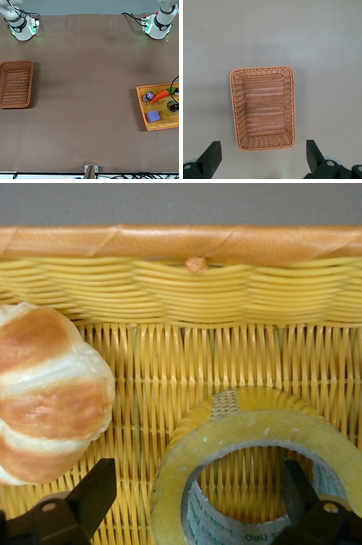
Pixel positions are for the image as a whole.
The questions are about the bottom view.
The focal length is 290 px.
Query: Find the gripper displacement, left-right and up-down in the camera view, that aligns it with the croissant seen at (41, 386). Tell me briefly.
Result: Roughly 70 millimetres left and 56 millimetres up.
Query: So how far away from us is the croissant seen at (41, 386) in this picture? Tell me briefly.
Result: 133 millimetres from the camera.
